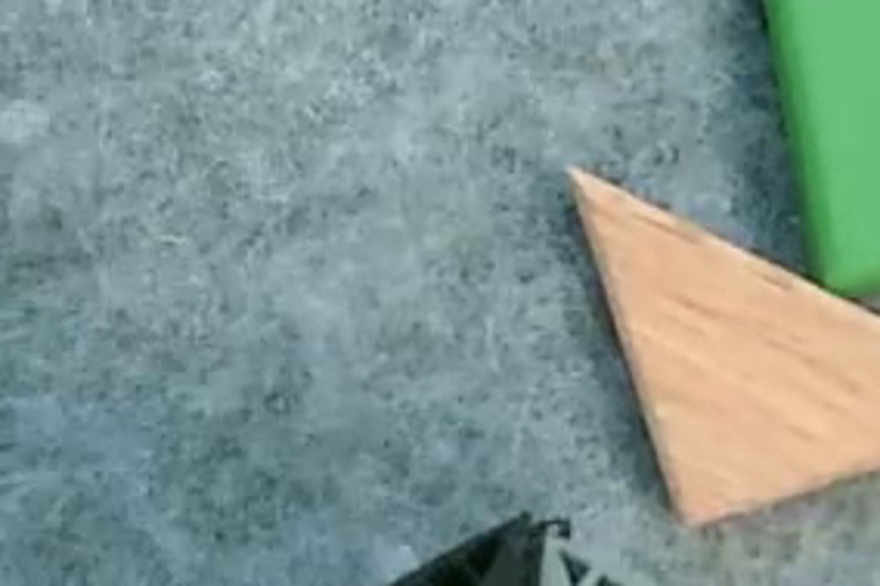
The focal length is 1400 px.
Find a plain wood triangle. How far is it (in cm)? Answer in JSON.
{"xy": [779, 392], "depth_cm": 12.6}
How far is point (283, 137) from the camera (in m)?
0.138
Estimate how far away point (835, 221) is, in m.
0.126
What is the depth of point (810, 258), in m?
0.134
